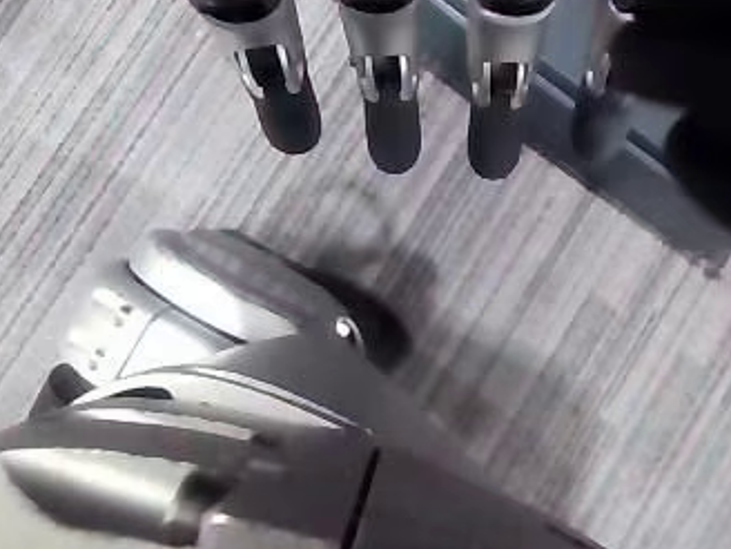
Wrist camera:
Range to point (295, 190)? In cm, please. 57.7
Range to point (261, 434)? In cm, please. 16.3
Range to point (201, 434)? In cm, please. 16.3
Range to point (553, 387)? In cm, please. 57.8
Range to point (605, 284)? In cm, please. 58.2
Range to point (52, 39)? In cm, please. 57.5
